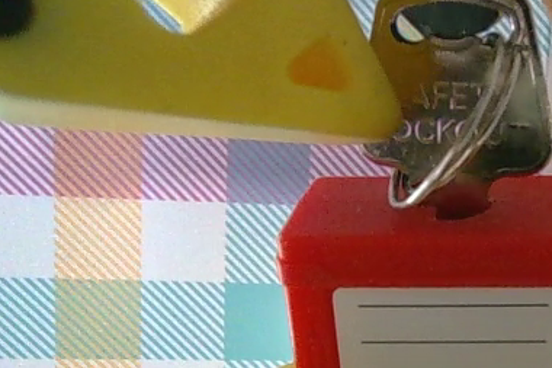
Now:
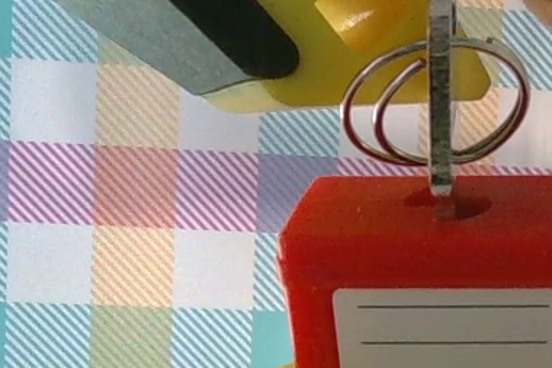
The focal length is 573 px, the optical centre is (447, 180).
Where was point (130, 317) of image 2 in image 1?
[96, 291]
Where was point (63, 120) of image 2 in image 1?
hidden
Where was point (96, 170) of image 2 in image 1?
[56, 140]
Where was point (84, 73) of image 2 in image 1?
hidden
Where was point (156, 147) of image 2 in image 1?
hidden
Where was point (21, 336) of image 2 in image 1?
out of view
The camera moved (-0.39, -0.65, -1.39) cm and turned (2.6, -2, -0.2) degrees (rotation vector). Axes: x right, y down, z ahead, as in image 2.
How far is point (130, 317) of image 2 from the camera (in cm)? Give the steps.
Same point in image 1: (96, 291)
Lens distortion: small
With the camera's turn undone = (96, 291) rotated by (-2.6, 2, 0.2) degrees = (119, 314)
Parallax in x = 119 - 130 = -11 px
Pixels from centre = 119 - 447 = -328 px
Depth = (focal length * move right - pixels from centre * move ahead) / parallax = (573 * (-0.39) - (-328) * (-1.39)) / (-11) = (-223.47 - 455.92) / (-11) = -679.39 / (-11) = 61.8 cm
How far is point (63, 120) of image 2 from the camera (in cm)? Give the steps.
Same point in image 1: hidden, so can't triangulate
Depth by eye ≈ 61.6 cm
